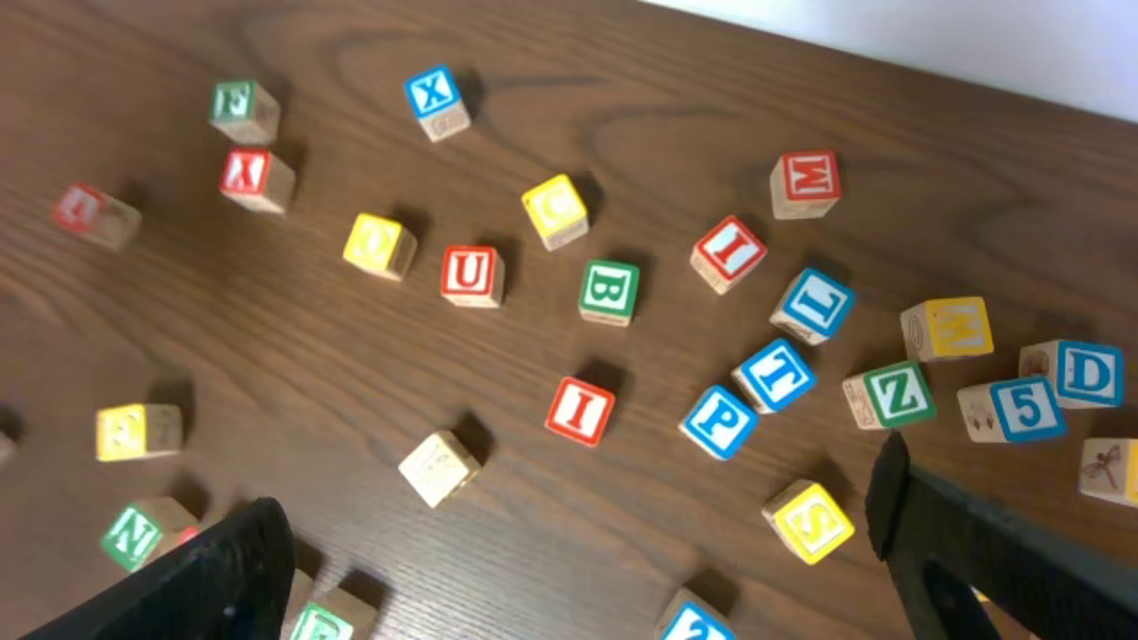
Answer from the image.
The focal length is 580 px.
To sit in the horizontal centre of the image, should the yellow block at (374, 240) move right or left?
right

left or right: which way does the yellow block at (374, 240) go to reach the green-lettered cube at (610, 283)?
right

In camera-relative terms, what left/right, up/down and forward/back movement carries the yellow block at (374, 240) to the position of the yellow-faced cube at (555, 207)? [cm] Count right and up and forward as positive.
11.0, 1.8, -1.0

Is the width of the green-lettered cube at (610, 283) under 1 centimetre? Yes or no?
No

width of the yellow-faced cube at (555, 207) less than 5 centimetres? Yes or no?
Yes

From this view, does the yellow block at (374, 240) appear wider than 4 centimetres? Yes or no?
No

